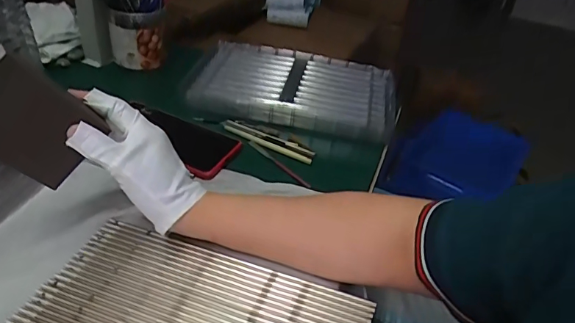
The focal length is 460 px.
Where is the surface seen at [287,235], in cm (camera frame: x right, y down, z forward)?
(0.0, 6.2, 38.4)

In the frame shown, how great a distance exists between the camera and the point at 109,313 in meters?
0.353

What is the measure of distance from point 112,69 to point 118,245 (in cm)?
31.3

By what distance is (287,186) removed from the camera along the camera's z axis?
47.6 centimetres

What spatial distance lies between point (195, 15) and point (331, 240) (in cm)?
69.0

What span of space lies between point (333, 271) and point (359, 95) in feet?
0.971

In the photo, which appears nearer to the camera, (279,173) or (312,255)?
(312,255)

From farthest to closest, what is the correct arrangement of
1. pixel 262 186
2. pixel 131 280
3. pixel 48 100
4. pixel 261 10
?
pixel 261 10 → pixel 262 186 → pixel 131 280 → pixel 48 100

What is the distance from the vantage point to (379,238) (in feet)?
1.243

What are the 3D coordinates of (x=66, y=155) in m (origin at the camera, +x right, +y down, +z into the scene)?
(-0.175, -0.004, 0.362)

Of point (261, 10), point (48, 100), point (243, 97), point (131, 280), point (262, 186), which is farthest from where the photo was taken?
point (261, 10)

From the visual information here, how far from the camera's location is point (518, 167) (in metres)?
1.379

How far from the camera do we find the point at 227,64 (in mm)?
620

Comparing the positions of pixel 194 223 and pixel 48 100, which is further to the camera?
pixel 194 223

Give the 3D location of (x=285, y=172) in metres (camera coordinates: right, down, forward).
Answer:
(-0.002, 0.012, 0.512)

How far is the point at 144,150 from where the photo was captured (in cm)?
37.5

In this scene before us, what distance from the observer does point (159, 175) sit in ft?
1.234

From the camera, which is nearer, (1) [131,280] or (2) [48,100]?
(2) [48,100]

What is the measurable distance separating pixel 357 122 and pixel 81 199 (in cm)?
33.6

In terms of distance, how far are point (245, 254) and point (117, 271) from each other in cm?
11.0

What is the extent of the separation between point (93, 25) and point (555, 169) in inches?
52.71

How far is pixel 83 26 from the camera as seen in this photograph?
62.5cm

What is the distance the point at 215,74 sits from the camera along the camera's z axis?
2.000ft
